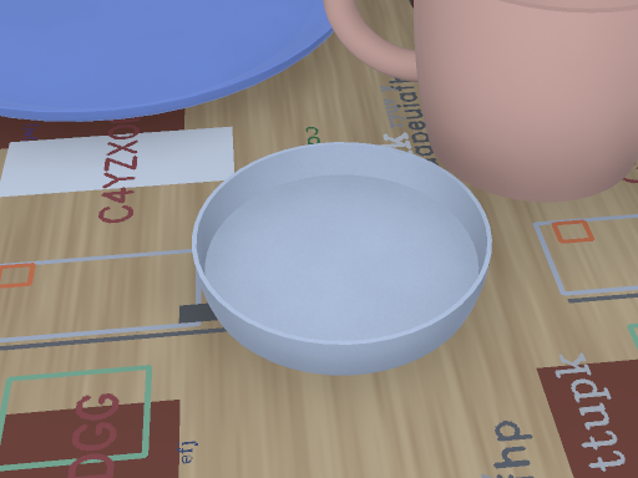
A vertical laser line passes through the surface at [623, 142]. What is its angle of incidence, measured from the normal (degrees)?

81 degrees

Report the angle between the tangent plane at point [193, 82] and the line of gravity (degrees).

90 degrees

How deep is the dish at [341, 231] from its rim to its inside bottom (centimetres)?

1 cm

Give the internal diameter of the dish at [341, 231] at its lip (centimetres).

8 cm

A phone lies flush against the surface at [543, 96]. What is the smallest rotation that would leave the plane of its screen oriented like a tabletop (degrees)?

86 degrees

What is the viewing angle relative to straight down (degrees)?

47 degrees

